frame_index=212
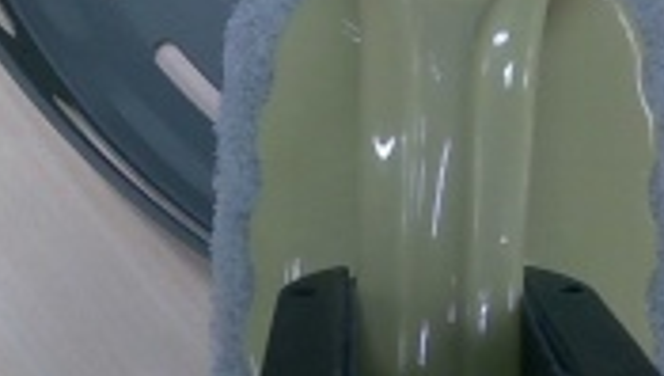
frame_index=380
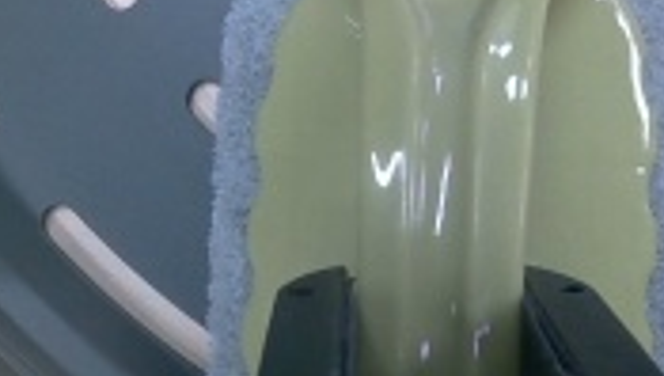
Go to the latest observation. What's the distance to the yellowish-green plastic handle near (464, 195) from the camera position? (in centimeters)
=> 9.5cm.
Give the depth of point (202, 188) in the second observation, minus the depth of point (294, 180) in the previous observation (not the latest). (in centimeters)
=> 3.8cm.
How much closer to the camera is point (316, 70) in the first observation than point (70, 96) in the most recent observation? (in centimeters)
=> 4.7cm.
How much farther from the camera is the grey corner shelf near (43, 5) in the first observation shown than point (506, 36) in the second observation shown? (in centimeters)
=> 15.7cm.
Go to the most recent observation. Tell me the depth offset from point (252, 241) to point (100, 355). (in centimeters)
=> 3.0cm.
